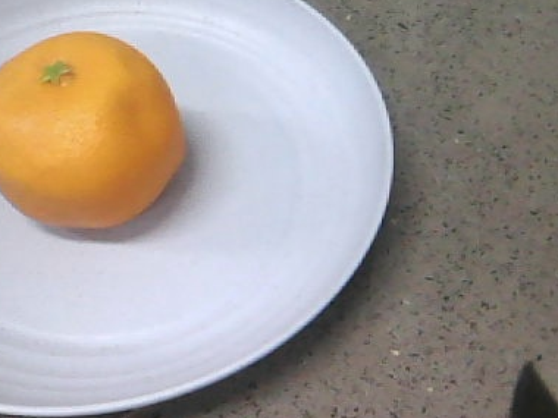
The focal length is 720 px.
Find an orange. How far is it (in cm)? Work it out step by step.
Pixel: (77, 128)
Edge pixels: (29, 49), (130, 217)
Apparent span = sqrt((130 - 29)**2 + (217 - 49)**2) = 196 px
True span ~ 7.0 cm
Depth = focal length * true span / apparent span = 720 * 7.0 / 196 = 25.7 cm
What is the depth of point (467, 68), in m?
0.358
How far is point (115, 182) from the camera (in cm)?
25.7
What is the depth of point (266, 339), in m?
0.246
